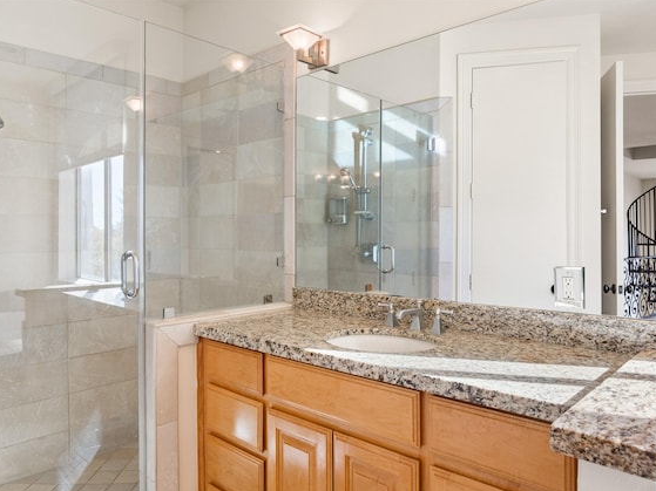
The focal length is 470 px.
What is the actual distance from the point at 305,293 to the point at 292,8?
1.51 meters

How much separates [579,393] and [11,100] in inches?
91.5

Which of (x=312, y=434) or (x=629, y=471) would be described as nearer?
(x=629, y=471)

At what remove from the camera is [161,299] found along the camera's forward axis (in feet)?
6.63

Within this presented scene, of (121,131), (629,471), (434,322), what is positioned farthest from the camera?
(121,131)

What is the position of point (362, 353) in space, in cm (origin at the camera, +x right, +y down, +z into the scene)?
(10, 34, 147)

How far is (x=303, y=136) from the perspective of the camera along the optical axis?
2.45 metres

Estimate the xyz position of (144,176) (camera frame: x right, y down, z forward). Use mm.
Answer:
(-859, -325, 2183)

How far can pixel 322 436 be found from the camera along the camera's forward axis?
1473mm

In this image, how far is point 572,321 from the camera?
5.13 ft

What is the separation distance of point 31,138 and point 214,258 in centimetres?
97

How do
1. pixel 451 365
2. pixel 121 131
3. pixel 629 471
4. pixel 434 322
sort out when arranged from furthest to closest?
pixel 121 131, pixel 434 322, pixel 451 365, pixel 629 471

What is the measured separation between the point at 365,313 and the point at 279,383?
2.08 ft

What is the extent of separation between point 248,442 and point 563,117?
159 cm

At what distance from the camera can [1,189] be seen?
197 centimetres

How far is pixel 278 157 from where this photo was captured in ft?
8.16

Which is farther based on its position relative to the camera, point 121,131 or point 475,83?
point 121,131

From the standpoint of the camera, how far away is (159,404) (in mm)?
1816

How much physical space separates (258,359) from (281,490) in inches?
17.6

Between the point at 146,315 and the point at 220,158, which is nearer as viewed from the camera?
the point at 146,315

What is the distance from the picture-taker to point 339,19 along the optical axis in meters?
2.30

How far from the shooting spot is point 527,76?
1690mm

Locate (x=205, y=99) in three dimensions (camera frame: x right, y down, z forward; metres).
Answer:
(-0.63, -0.76, 2.41)
